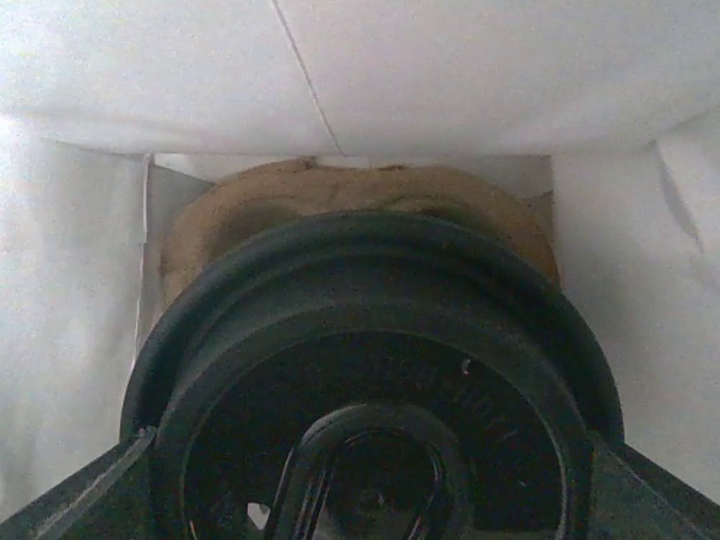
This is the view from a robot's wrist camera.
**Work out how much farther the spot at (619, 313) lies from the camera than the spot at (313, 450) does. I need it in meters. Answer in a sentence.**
Along the optical axis, the spot at (619, 313) is offset behind the spot at (313, 450) by 0.045 m.

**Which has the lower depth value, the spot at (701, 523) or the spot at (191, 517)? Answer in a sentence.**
Depth-wise, of the spot at (701, 523) and the spot at (191, 517), the nearer is the spot at (701, 523).

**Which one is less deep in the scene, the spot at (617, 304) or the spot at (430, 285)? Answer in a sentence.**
Of the spot at (617, 304) and the spot at (430, 285), the shallower in depth is the spot at (430, 285).

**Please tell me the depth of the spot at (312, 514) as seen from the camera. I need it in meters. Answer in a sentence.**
The spot at (312, 514) lies at roughly 0.087 m from the camera.

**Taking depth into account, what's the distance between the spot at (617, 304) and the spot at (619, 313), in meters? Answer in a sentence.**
The vector from the spot at (617, 304) to the spot at (619, 313) has a length of 0.002 m.

